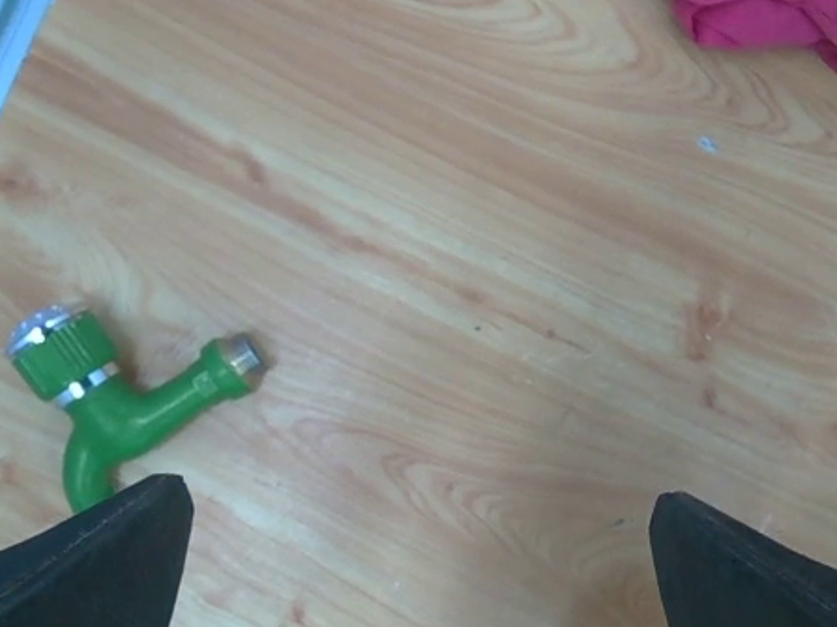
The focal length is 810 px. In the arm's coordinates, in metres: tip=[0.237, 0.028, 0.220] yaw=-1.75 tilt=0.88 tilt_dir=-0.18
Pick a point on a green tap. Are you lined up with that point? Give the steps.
Green tap: at (60, 350)
Going straight down, the gripper lands at: (418, 451)
Offset right in the picture ≈ -0.144 m
Offset up in the picture ≈ 0.038 m
Picture right, in the arm's axes = (cos(yaw), sin(yaw)) = (cos(-1.75), sin(-1.75)) = (-0.178, -0.984)
Picture up, in the arm's axes = (-sin(yaw), cos(yaw)) = (0.984, -0.178)
Move = offset right × picture right + offset up × picture up = -0.144 × (-0.178, -0.984) + 0.038 × (0.984, -0.178) = (0.063, 0.135) m
New position = tip + move = (0.237, 0.028) + (0.063, 0.135) = (0.300, 0.163) m
Distance to move = √(0.063² + 0.135²) = 0.149 m
Lined up (within 0.02 m)? 0.149 ≥ 0.02, so no
